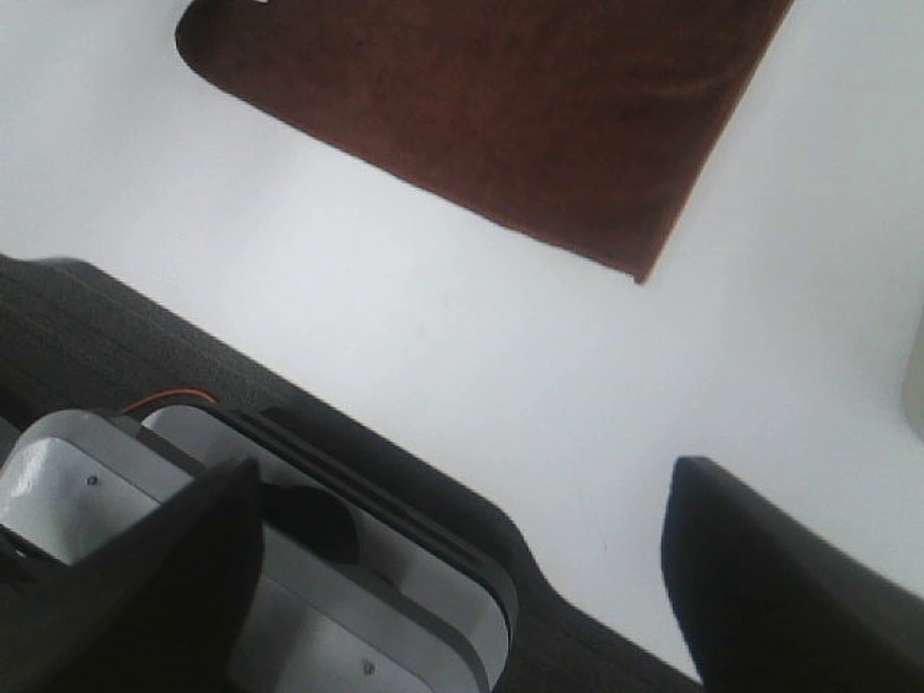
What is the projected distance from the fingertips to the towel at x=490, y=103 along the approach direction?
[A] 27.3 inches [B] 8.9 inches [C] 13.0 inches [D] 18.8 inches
C
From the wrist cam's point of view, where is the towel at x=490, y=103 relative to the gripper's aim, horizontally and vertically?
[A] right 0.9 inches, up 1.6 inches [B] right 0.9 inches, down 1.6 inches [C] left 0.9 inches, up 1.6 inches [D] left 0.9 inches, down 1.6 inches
A
